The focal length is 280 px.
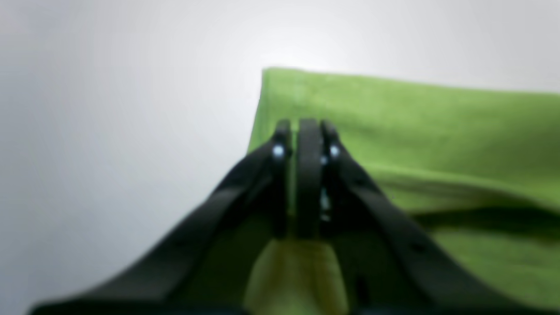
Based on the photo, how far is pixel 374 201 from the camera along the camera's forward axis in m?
0.077

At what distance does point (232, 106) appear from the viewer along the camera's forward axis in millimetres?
185

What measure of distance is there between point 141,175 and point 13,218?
8.1 cm

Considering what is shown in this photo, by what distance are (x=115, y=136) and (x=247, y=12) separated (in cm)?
12.2

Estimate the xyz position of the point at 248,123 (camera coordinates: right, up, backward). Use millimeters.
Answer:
(-20, 22, -182)

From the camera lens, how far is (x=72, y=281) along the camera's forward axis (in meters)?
0.167

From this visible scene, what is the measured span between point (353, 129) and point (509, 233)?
101 millimetres

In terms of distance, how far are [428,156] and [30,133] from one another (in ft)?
0.818

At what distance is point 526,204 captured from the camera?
14.1 cm

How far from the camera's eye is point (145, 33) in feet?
0.661

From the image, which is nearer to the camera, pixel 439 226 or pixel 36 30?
pixel 439 226

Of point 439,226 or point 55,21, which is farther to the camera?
point 55,21

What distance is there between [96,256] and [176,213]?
51mm

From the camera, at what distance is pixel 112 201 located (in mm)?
177

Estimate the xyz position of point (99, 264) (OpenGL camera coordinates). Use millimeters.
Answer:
(-103, -62, -168)

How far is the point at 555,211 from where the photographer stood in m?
0.139

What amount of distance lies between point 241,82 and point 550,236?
20.1 cm

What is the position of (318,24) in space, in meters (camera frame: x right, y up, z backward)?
(0.027, 0.094, -0.196)

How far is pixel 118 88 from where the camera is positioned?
7.65 inches

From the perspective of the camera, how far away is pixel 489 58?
0.180 meters
